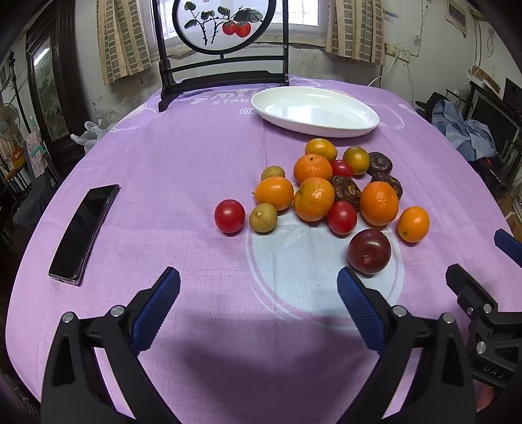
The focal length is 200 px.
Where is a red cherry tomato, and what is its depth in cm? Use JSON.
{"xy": [229, 214], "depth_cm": 17.7}
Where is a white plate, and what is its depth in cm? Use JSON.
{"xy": [319, 112], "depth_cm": 37.2}
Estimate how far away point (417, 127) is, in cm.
34.9
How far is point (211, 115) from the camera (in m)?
0.374
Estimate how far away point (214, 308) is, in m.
0.145
